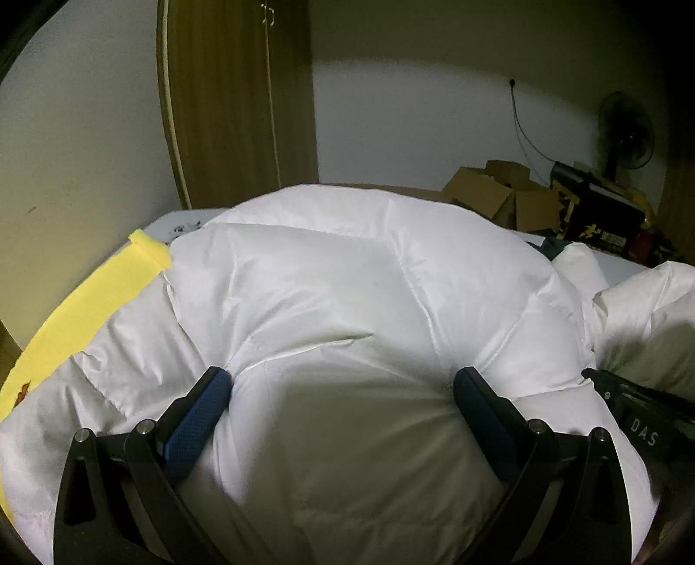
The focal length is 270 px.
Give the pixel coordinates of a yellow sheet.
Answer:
[100, 295]

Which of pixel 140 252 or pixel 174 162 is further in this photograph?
pixel 174 162

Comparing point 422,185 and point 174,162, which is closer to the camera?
point 174,162

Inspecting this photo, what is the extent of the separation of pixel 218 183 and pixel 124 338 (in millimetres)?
664

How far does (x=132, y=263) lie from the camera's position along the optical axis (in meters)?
0.343

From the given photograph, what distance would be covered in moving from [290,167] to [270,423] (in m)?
1.184

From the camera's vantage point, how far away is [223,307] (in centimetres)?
12.1

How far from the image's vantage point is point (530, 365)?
0.110m

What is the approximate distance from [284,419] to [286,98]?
121.3 cm

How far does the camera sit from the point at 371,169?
4.679 feet

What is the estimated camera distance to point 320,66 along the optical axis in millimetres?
1071

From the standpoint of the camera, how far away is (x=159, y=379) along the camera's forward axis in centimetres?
10.0

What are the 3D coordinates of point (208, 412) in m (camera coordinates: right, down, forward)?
(-0.049, 0.045, 0.083)

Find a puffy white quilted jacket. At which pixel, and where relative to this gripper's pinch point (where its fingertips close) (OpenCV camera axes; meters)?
(348, 269), offset (0.003, -0.045, 0.002)

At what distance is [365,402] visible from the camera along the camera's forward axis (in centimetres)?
9.6

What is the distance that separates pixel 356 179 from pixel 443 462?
158.4 cm

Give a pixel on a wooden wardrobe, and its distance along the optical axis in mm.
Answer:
(239, 108), 640 mm

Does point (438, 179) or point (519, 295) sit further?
point (438, 179)

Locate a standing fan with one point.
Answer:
(626,139)

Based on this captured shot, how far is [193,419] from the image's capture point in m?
0.072

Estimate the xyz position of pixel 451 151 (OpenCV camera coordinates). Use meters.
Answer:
(0.600, -0.761, 1.231)
